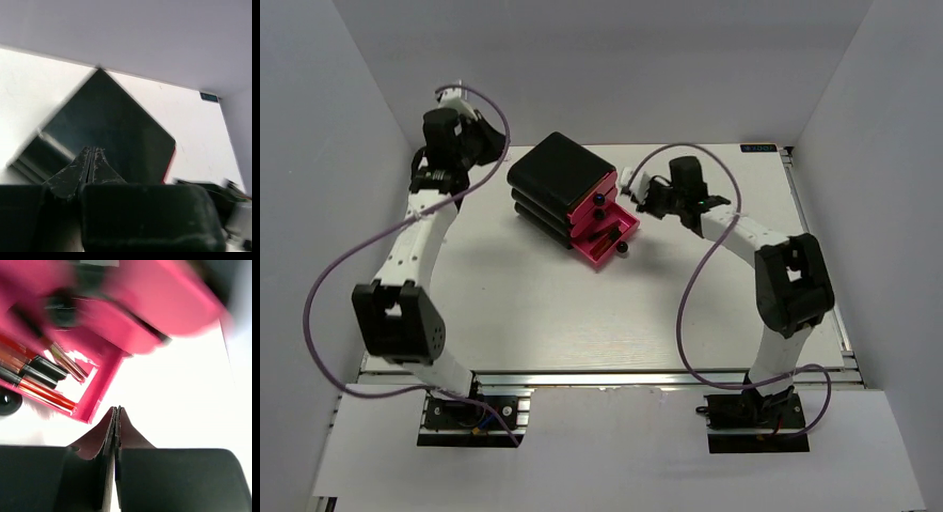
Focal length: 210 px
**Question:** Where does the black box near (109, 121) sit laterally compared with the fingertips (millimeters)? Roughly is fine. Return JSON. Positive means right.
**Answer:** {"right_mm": 18}

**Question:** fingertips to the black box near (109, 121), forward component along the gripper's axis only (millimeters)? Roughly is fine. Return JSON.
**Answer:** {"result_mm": 117}

